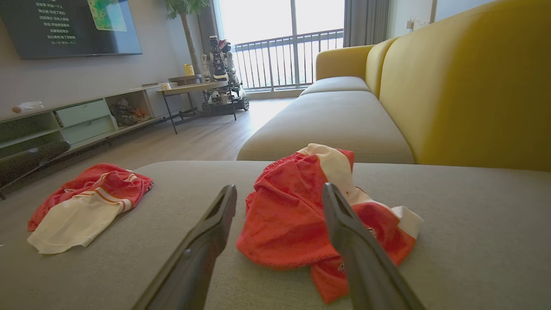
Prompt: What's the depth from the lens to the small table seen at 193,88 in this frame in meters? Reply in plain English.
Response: From the lens, the small table seen at 193,88 is about 2.23 m away.

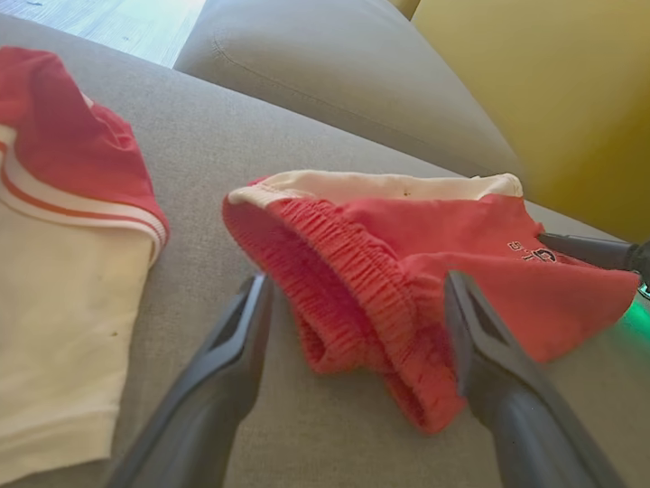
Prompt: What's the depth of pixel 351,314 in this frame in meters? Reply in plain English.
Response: From the lens, pixel 351,314 is about 0.17 m away.

